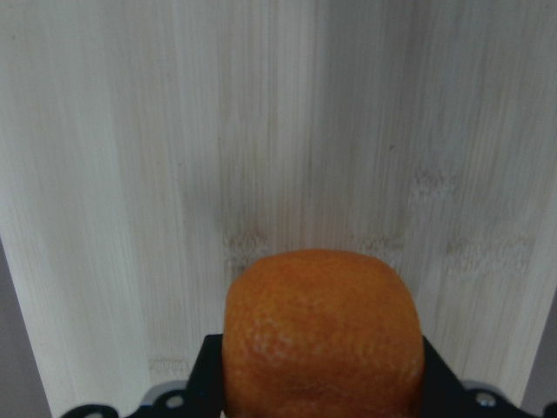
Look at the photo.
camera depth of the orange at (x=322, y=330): 11.5cm
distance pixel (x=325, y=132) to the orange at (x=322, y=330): 7.4cm
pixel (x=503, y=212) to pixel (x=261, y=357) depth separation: 5.2cm
